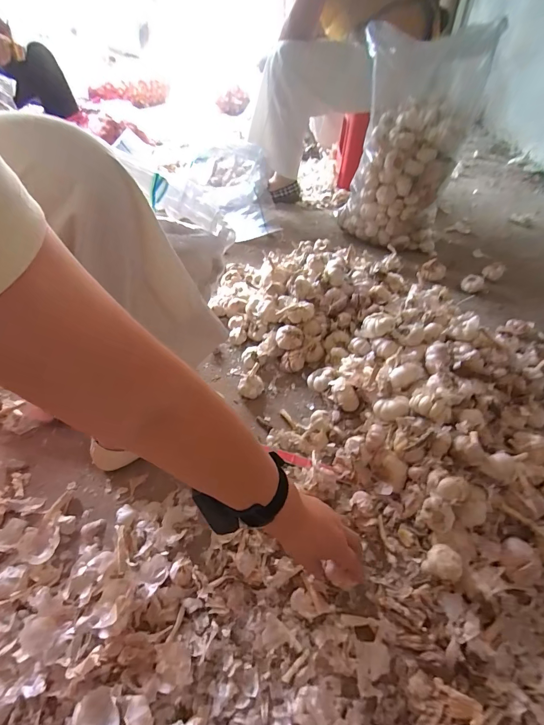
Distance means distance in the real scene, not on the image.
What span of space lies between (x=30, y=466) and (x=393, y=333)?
0.714 m

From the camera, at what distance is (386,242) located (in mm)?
1088

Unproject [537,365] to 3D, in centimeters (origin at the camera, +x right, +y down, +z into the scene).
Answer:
(54.6, 0.6, 69.4)

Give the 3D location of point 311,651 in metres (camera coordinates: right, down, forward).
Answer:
(0.049, 0.356, 0.415)

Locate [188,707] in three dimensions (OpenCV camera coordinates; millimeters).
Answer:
(-94, 388, 380)

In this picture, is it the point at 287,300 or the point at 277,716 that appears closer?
the point at 277,716

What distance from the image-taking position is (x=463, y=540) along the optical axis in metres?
0.477

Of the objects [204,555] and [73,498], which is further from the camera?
[73,498]

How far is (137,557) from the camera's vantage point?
18.92 inches

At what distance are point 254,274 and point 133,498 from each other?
2.217 feet

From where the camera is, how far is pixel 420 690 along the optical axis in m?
0.387

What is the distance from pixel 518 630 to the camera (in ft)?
1.406

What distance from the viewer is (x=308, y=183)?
159.6cm

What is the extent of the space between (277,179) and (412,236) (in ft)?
1.945

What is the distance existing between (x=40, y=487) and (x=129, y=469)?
0.148 m

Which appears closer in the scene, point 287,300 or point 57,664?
point 57,664

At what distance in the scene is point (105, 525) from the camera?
527mm

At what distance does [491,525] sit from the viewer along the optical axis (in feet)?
1.603

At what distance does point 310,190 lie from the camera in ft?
4.653

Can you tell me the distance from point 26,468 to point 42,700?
1.094ft

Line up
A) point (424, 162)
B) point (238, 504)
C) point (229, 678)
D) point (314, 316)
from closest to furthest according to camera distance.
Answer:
point (238, 504) → point (229, 678) → point (314, 316) → point (424, 162)

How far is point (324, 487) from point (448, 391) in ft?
0.852

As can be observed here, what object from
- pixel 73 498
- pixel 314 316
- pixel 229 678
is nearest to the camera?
pixel 229 678
